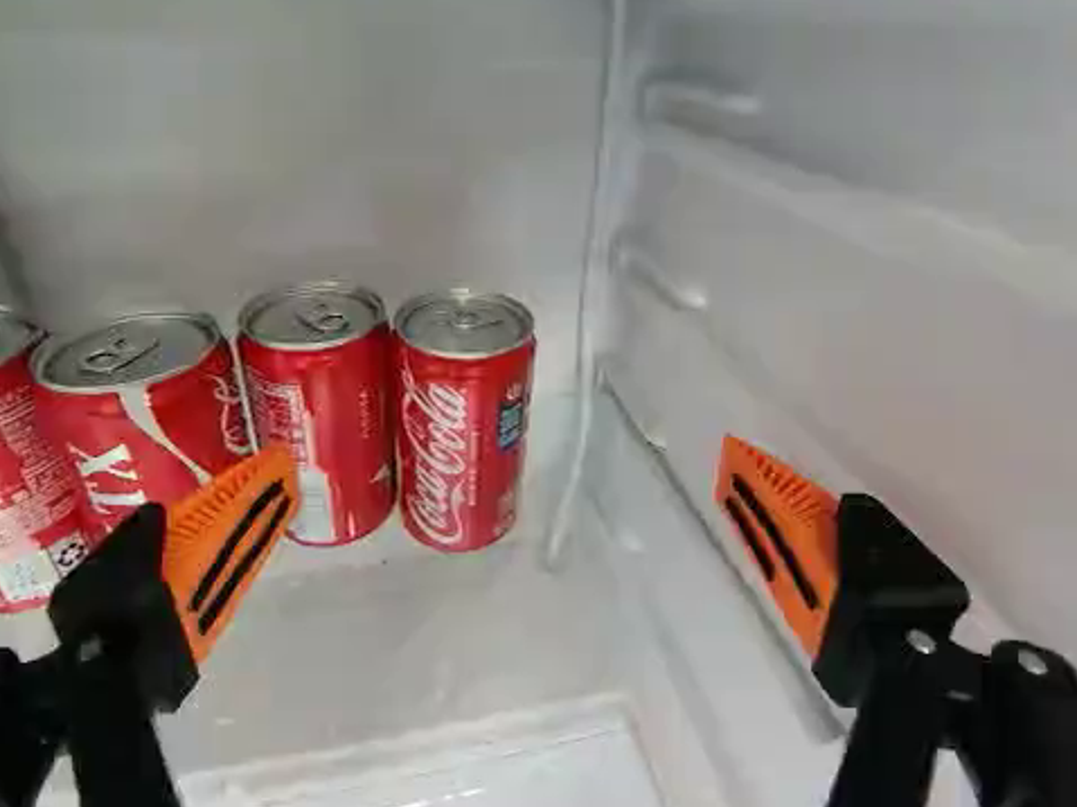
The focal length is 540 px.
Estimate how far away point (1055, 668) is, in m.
0.096
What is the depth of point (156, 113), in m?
0.241
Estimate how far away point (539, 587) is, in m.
0.408
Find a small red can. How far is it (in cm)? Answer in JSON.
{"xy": [465, 343], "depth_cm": 19.8}
